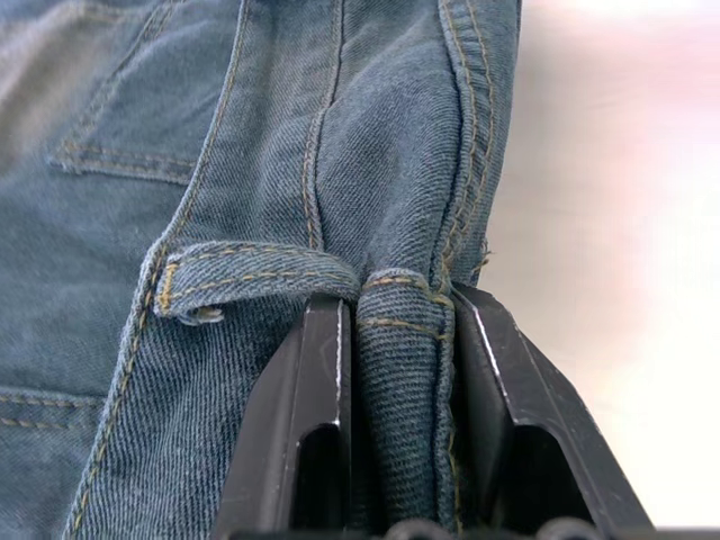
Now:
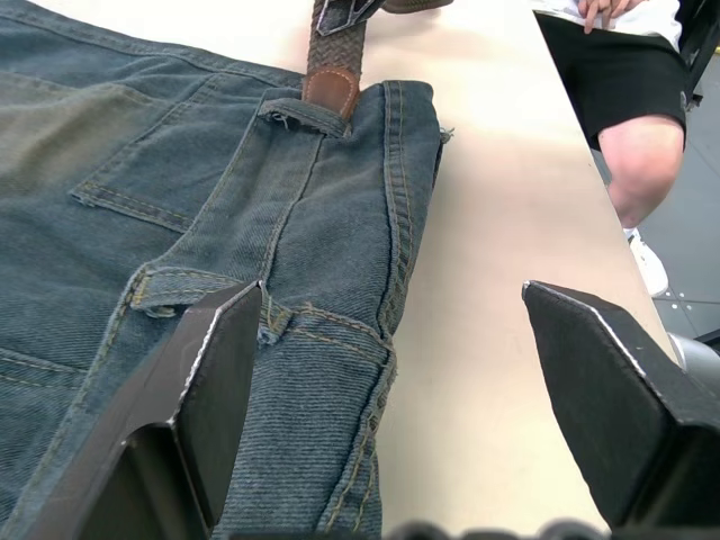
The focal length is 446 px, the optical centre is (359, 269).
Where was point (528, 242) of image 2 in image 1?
[673, 96]
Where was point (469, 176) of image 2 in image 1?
[565, 15]
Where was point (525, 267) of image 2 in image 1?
[677, 135]
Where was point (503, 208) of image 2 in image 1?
[625, 53]
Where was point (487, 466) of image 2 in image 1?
[679, 454]
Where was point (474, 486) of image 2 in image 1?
[664, 487]
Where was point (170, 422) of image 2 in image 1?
on the gripper
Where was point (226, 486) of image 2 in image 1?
on the gripper
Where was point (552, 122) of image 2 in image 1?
out of view
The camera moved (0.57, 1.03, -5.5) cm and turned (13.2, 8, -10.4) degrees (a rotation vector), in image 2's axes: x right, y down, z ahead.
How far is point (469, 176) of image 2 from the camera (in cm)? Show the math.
In image 1: (565, 15)
Lens distortion: small
Corrected for the turn = (565, 15) rotated by (-13.2, -8, 10.4) degrees = (508, 176)
Disparity in x = 508 - 469 = 39 px
Pixels from centre = 508 - 359 = 149 px
Depth = (focal length * move right - pixels from centre * move ahead) / disparity = (446 * 0.57 - 149 * (-5.5)) / 39 = (254.22 - (-819.5)) / 39 = 1073.72 / 39 = 27.5 cm
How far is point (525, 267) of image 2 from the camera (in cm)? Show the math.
In image 1: (677, 135)
Lens distortion: small
Corrected for the turn = (677, 135) rotated by (-13.2, -8, 10.4) degrees = (592, 295)
Disparity in x = 592 - 525 = 67 px
Pixels from centre = 592 - 359 = 233 px
Depth = (focal length * move right - pixels from centre * move ahead) / disparity = (446 * 0.57 - 233 * (-5.5)) / 67 = (254.22 - (-1281.5)) / 67 = 1535.72 / 67 = 22.9 cm
